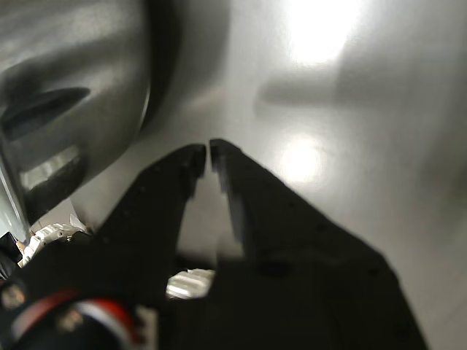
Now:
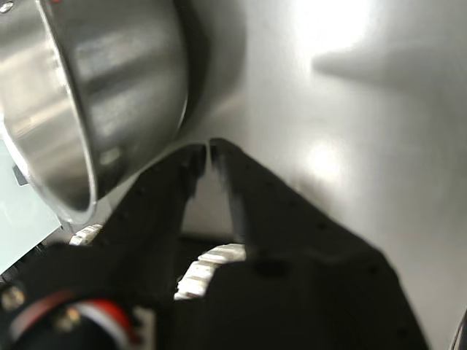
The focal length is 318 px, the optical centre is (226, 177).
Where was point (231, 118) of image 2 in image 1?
[205, 120]
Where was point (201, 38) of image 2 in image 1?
[172, 18]
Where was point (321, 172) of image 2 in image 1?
[315, 194]
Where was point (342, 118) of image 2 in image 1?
[349, 132]
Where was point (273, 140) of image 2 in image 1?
[257, 151]
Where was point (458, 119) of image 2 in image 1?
out of view
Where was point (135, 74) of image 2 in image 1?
[77, 66]
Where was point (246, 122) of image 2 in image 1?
[224, 127]
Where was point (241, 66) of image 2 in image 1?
[220, 56]
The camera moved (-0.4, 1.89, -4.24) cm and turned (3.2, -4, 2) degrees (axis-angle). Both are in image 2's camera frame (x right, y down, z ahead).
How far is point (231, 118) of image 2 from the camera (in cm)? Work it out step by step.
Match in image 1: (205, 120)
Lens distortion: small
Without the rotation = (205, 120) rotated by (-3.2, 4, -2) degrees = (226, 139)
Disparity in y = 139 - 118 = 21 px
Pixels from centre = 139 - 177 = -38 px
Depth = (focal length * move down - pixels from centre * move ahead) / disparity = (318 * 1.89 - (-38) * (-4.24)) / 21 = (601.02 - 161.12) / 21 = 439.9 / 21 = 20.9 cm
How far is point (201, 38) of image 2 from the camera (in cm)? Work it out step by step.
Match in image 1: (172, 18)
Lens distortion: too large to triangulate
Estimated depth ~ 19.1 cm
